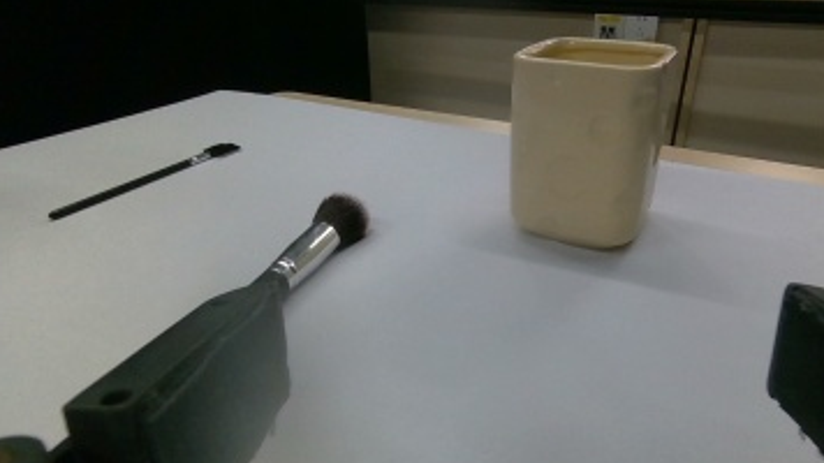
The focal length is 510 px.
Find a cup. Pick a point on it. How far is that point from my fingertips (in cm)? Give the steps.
Where the fingertips would meet: pixel (522, 294), depth ≈ 11.2 cm
Cup: pixel (586, 133), depth ≈ 27.0 cm
Ahead = object depth - fingertip depth = 27.0 - 11.2 = 15.8 cm
Right of the fingertips ≈ 4.7 cm
Down from the fingertips ≈ -7.7 cm
Distance = √(ahead² + right² + down²) = √(15.8² + 4.7² + (-7.7)²) = 18.2 cm
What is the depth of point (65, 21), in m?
1.004
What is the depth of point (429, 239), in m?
0.326
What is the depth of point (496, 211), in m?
0.358
